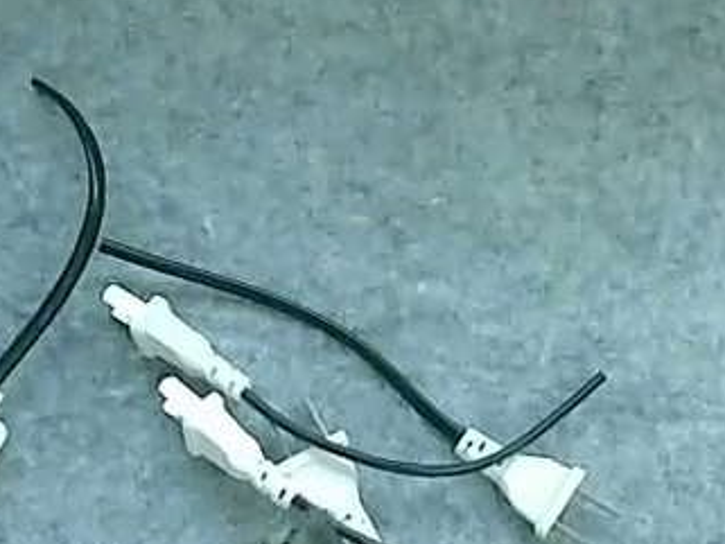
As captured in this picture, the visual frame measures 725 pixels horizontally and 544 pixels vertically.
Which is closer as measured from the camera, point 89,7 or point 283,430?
point 283,430

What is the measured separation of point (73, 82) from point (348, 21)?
0.306 ft

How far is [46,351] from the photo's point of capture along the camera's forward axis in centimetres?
32.0

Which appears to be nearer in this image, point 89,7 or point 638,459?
point 638,459

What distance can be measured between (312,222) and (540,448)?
10.3 centimetres

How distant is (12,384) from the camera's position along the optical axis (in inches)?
12.48

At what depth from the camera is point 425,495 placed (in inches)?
12.13

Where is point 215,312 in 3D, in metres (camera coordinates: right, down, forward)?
(-0.046, 0.013, 0.324)

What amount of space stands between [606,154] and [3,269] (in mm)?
198

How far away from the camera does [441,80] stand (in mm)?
347

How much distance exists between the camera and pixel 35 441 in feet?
1.024

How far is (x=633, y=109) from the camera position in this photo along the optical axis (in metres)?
0.344

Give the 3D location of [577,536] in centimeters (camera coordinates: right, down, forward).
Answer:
(6.6, 8.1, 30.5)

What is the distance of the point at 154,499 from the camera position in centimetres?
30.7

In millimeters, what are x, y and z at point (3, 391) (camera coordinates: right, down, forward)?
(-110, 37, 316)

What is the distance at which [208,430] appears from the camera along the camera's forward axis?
11.71 inches

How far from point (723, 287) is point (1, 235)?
0.761 feet

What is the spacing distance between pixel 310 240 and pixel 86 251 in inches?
2.74

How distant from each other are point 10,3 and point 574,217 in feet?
0.657

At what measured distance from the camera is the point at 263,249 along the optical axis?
0.330 meters
